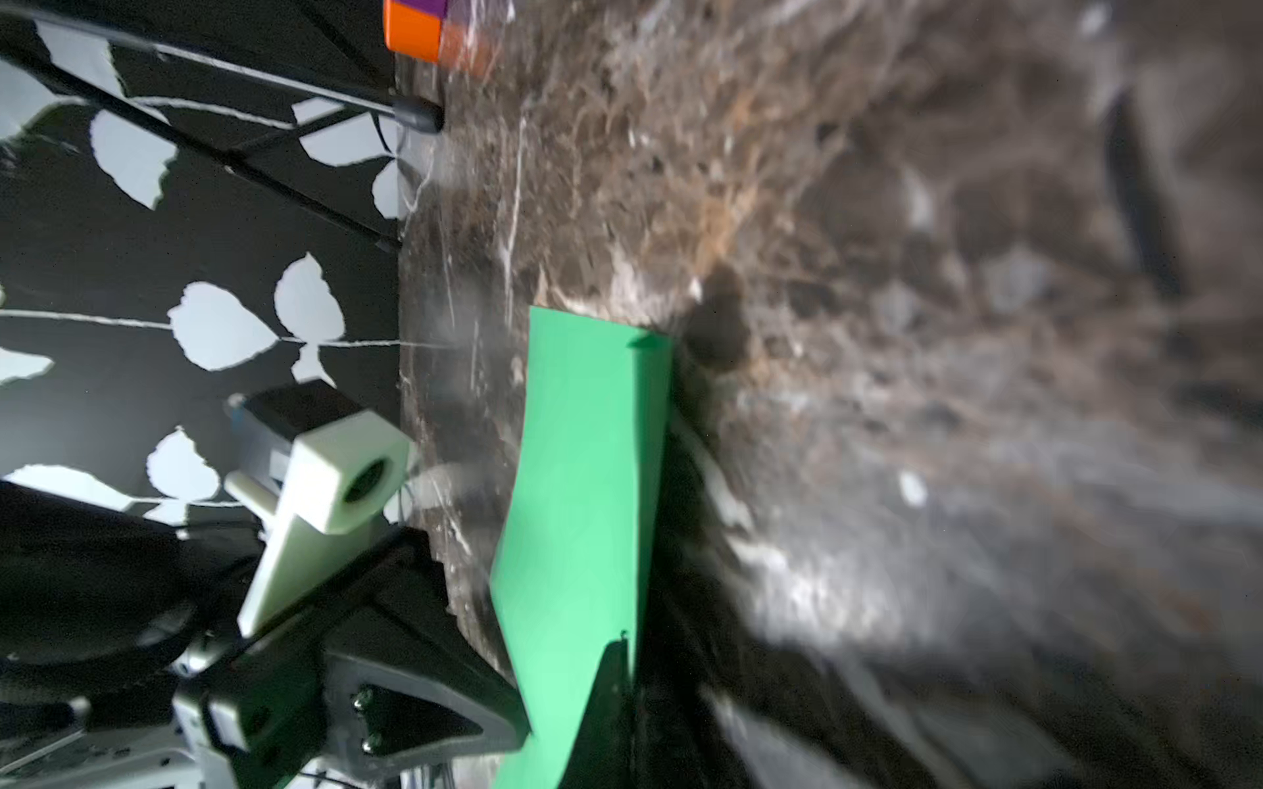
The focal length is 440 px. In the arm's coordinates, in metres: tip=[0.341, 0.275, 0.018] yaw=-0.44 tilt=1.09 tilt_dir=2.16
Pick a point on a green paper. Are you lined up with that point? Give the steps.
Green paper: pixel (580, 477)
Going straight down, the gripper lands at: (655, 648)
Gap right in the picture ≈ -0.033 m
Gap up in the picture ≈ 0.032 m
Picture right, in the arm's axes = (cos(yaw), sin(yaw)) = (cos(-0.44), sin(-0.44)) = (0.905, -0.426)
Picture up, in the arm's axes = (-sin(yaw), cos(yaw)) = (0.426, 0.905)
Move = gap right * picture right + gap up * picture up = -0.033 * (0.905, -0.426) + 0.032 * (0.426, 0.905) = (-0.016, 0.043) m
Goal = tip + move = (0.341, 0.275) + (-0.016, 0.043) = (0.325, 0.318) m
Distance to move = sqrt((-0.016)^2 + 0.043^2) = 0.046 m
Lined up (within 0.02 m)? 0.046 >= 0.02, so no
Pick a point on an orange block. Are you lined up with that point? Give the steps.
Orange block: pixel (416, 31)
Going straight down, the gripper lands at: (655, 648)
Gap right in the picture ≈ -0.209 m
Gap up in the picture ≈ 0.263 m
Picture right, in the arm's axes = (cos(yaw), sin(yaw)) = (cos(-0.44), sin(-0.44)) = (0.905, -0.426)
Picture up, in the arm's axes = (-sin(yaw), cos(yaw)) = (0.426, 0.905)
Move = gap right * picture right + gap up * picture up = -0.209 * (0.905, -0.426) + 0.263 * (0.426, 0.905) = (-0.077, 0.327) m
Goal = tip + move = (0.341, 0.275) + (-0.077, 0.327) = (0.264, 0.602) m
Distance to move = sqrt((-0.077)^2 + 0.327^2) = 0.336 m
Lined up (within 0.02 m)? 0.336 >= 0.02, so no
